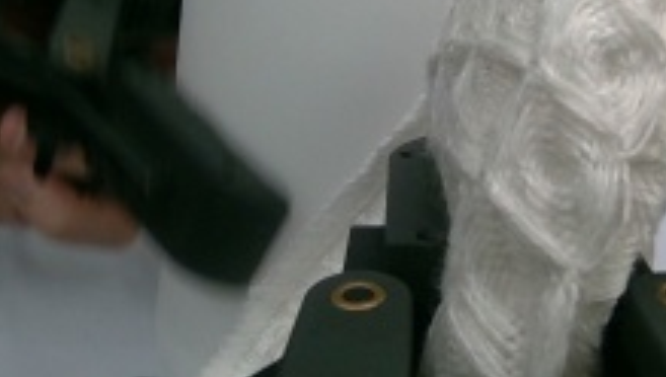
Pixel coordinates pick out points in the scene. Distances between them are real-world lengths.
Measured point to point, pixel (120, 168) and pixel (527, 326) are 3.2 in apart.
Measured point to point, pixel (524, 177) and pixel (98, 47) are 3.5 in apart.
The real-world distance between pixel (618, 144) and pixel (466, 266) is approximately 0.8 in.
